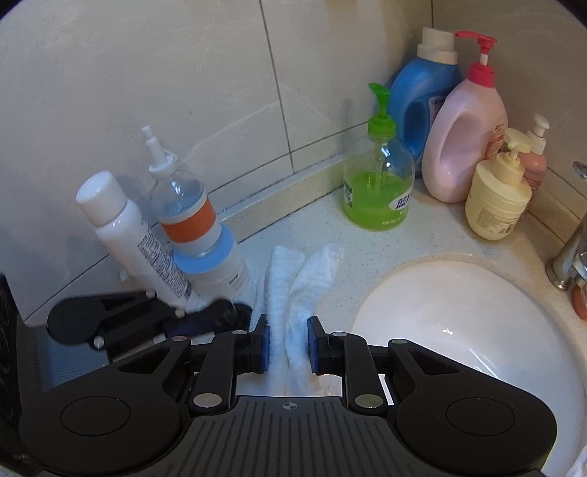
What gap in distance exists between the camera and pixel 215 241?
0.833ft

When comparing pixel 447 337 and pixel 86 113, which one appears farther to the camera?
pixel 447 337

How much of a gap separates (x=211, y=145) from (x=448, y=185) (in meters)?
0.280

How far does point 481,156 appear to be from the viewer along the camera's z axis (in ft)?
0.833

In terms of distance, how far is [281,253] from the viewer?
0.130 m

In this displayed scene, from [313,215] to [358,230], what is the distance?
6.3cm

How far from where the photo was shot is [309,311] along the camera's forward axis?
0.410 feet

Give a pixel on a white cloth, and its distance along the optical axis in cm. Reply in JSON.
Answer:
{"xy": [294, 294], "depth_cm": 12.5}

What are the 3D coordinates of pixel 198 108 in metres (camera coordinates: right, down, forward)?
(-0.086, -0.138, 0.220)

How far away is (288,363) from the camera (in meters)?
0.112

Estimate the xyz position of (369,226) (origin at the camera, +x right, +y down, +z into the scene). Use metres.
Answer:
(0.094, -0.036, 0.318)

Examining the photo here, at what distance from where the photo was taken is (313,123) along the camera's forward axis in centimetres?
30.0

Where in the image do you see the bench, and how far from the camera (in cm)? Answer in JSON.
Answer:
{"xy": [312, 235], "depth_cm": 33.1}

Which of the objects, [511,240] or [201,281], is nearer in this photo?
[201,281]

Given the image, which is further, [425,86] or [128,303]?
[425,86]

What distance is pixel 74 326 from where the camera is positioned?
0.133m

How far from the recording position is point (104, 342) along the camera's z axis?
13.6 centimetres

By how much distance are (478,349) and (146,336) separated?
38.5cm

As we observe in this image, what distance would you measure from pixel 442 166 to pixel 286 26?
0.234 m
